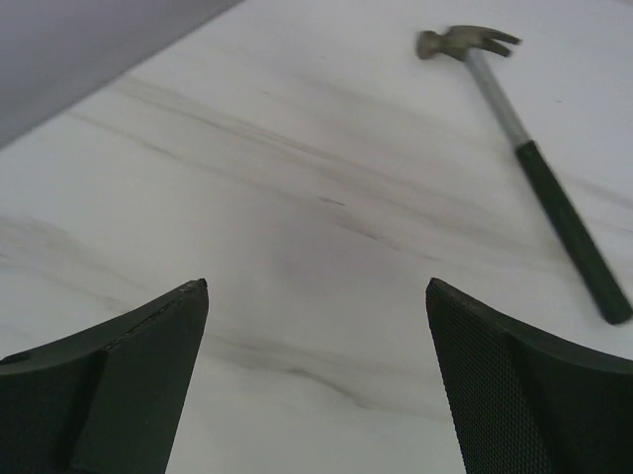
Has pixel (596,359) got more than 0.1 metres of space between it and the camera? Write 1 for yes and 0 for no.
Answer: 0
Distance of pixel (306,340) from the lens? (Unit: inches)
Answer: 8.9
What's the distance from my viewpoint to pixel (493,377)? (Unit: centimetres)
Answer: 9.4
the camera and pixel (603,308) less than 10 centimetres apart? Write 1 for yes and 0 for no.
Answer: 0
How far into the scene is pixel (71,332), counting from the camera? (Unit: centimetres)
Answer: 21.0
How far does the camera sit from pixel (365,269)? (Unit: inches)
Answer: 9.7
